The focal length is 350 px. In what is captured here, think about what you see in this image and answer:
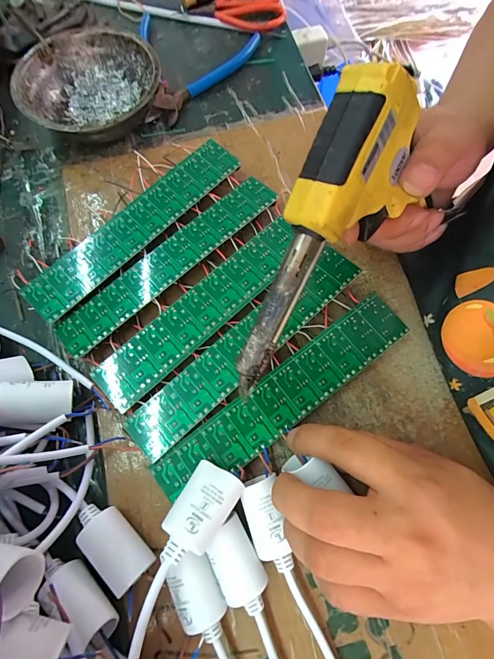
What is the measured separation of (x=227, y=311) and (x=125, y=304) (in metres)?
0.077

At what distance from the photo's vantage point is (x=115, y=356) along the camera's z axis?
249 millimetres

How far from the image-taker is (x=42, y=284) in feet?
0.864

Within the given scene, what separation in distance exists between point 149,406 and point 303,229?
6.01 inches

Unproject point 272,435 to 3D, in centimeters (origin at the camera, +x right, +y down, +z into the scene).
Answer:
(1.7, 7.1, 23.1)

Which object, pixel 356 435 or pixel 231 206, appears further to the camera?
pixel 231 206

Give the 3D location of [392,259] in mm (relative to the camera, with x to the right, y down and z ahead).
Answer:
(120, -57, 289)

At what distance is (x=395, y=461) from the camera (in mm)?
172

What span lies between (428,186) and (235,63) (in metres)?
0.277

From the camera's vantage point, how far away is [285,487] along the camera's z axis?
18.3 centimetres

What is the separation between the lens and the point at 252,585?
0.194 metres

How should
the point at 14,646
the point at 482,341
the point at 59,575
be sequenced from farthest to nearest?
the point at 482,341 > the point at 59,575 > the point at 14,646

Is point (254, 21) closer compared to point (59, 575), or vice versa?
point (59, 575)

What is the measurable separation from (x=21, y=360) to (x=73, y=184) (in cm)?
16.6

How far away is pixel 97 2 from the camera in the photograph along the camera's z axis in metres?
0.401

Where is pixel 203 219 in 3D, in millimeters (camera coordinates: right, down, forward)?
(-35, -90, 287)

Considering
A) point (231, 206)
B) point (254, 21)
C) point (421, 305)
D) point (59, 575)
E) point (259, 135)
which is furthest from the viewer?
point (254, 21)

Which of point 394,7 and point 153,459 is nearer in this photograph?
point 153,459

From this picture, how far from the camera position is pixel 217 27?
1.282ft

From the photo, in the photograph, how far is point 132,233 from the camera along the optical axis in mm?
280

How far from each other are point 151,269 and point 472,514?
0.818 ft

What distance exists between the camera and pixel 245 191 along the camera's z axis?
0.297m

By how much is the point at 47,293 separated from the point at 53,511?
15.2cm
